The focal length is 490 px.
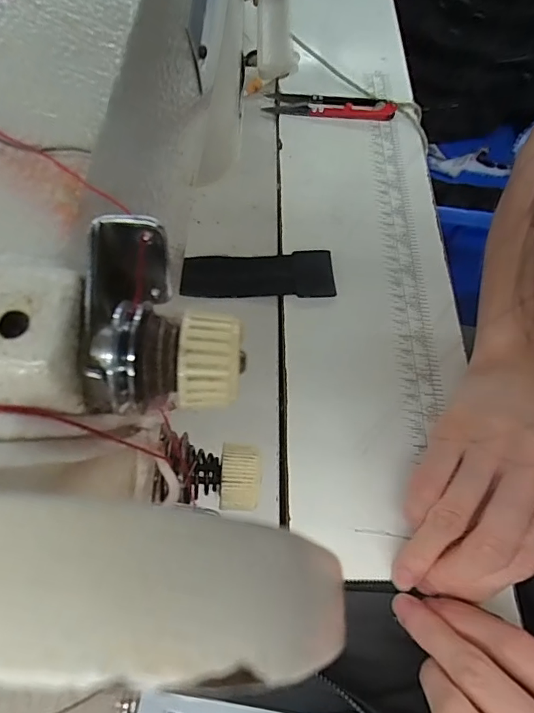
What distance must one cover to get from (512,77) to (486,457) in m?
0.65

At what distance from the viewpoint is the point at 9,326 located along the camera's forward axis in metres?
0.06

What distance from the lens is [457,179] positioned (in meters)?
0.70

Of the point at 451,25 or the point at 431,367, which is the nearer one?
the point at 431,367

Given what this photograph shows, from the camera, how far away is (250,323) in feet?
1.00

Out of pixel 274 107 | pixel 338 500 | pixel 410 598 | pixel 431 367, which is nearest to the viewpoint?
pixel 410 598

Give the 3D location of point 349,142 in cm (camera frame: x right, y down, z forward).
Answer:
(6.5, -17.0, 37.9)

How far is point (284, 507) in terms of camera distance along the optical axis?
0.27m

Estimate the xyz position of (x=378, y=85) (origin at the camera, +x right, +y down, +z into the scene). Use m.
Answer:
(0.097, -0.238, 0.418)

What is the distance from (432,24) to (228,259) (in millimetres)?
505

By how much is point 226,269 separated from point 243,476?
0.20 meters

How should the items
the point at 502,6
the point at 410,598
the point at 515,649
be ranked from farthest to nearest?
the point at 502,6 → the point at 410,598 → the point at 515,649

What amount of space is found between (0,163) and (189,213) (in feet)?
0.90

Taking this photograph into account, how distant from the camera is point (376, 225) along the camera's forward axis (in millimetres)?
344

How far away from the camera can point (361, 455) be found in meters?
0.28

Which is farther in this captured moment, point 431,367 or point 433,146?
point 433,146

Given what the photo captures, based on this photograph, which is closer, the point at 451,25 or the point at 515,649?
the point at 515,649

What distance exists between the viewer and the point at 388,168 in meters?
0.37

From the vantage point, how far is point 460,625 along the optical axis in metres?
0.22

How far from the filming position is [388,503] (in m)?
0.27

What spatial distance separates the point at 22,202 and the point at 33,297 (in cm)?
1.9

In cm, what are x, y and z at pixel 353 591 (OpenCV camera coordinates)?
(4.2, 11.5, 24.8)

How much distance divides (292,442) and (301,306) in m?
0.09
